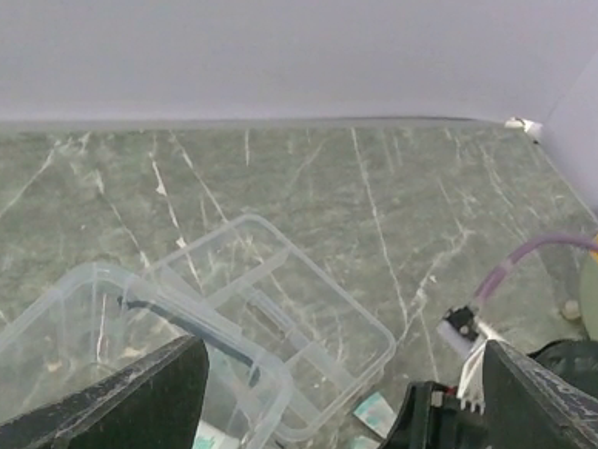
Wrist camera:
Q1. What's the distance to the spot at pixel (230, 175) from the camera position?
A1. 69.0 centimeters.

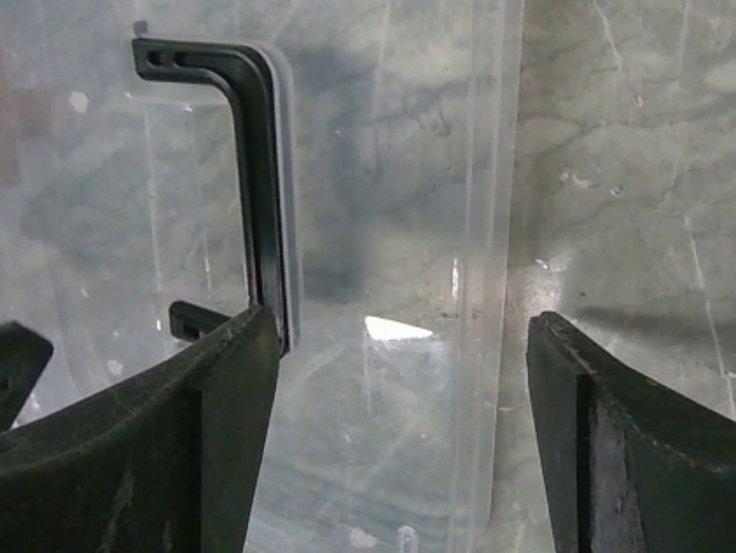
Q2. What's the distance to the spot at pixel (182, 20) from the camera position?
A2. 17.9 centimeters.

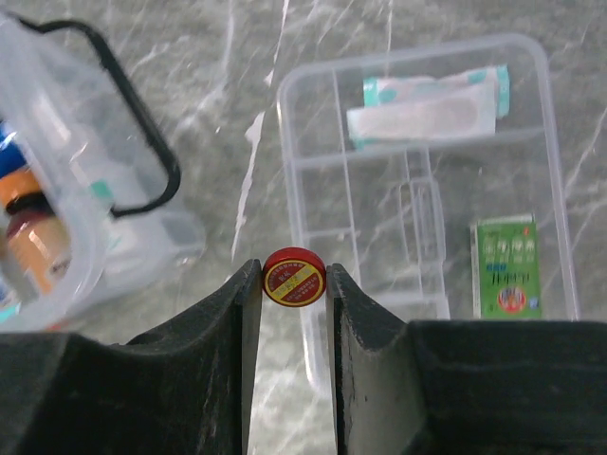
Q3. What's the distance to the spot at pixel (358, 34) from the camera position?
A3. 24.5 centimeters.

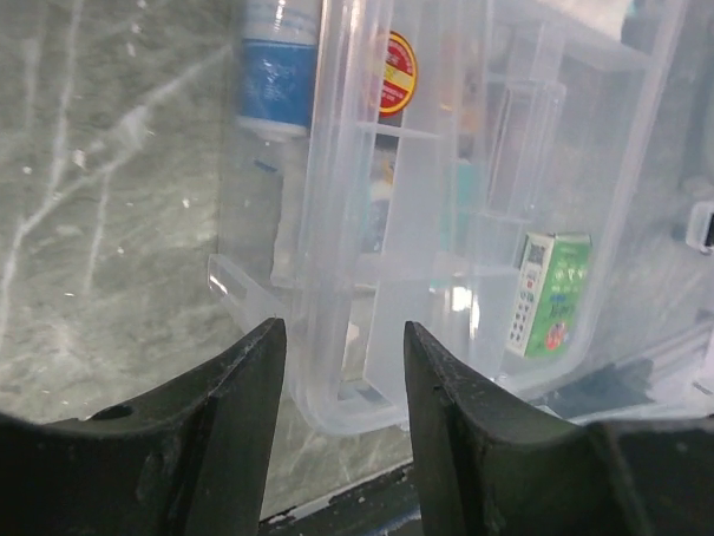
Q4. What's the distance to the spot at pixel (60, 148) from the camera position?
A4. 19.7 centimeters.

